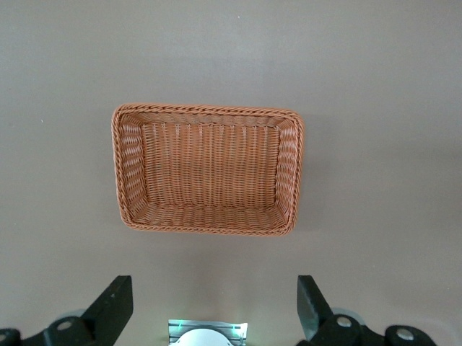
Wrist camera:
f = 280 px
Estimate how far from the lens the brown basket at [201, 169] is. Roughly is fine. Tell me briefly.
From where the picture was taken, the brown basket at [201, 169] is about 22 inches away.
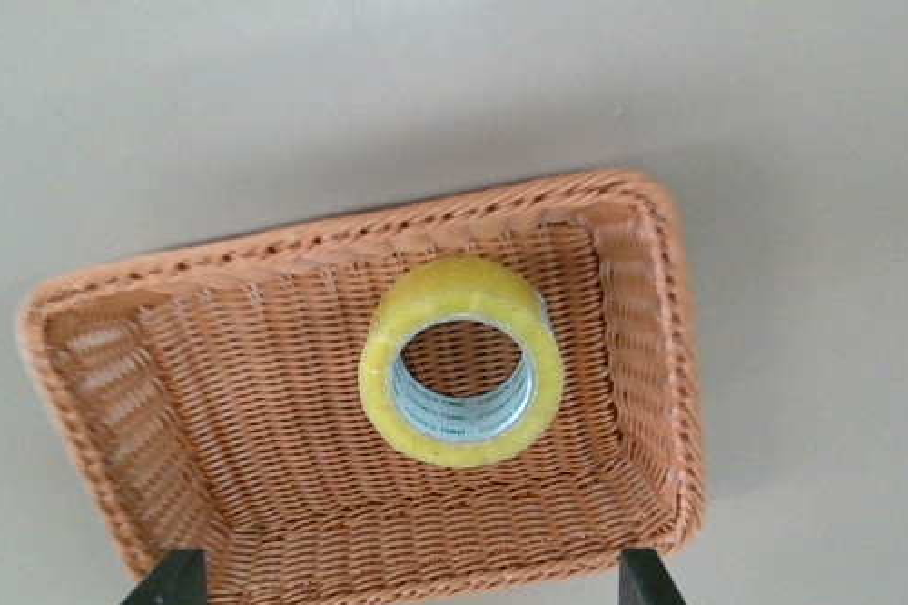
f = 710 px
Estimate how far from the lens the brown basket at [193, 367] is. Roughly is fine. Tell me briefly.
From where the picture was taken, the brown basket at [193, 367] is about 17 inches away.
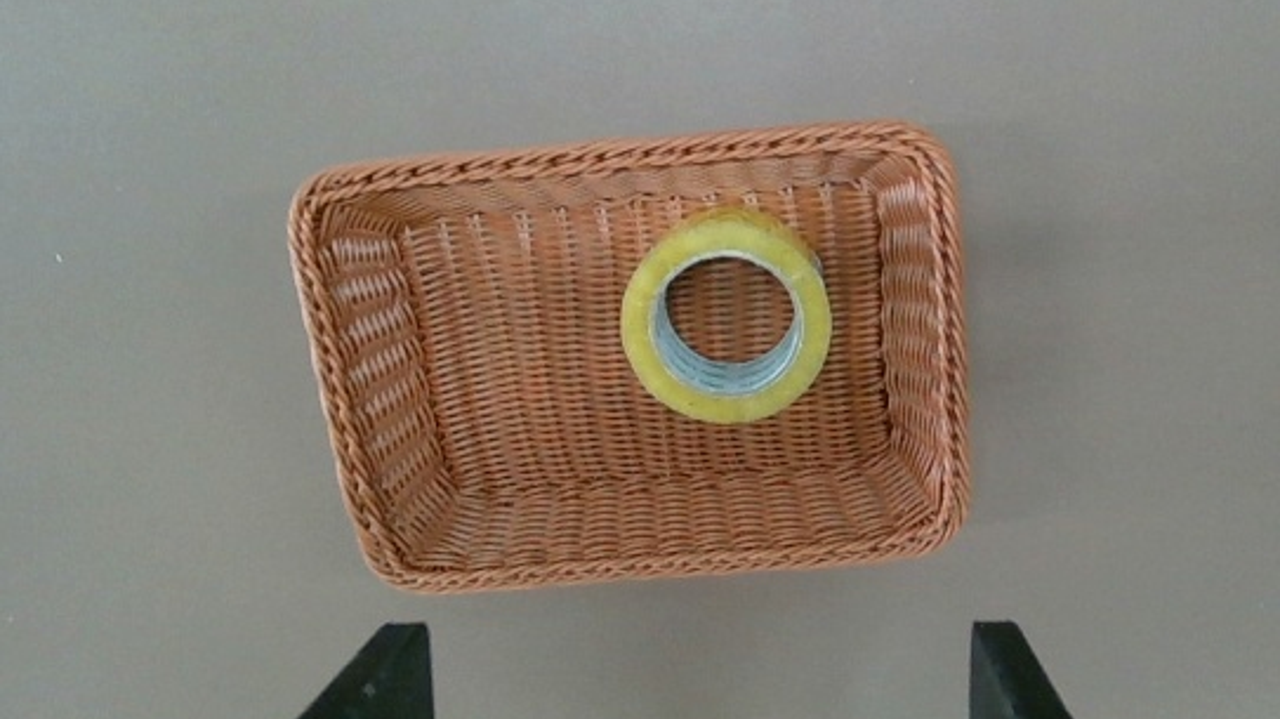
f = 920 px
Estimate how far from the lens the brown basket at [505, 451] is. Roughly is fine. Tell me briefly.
From where the picture was taken, the brown basket at [505, 451] is about 21 inches away.
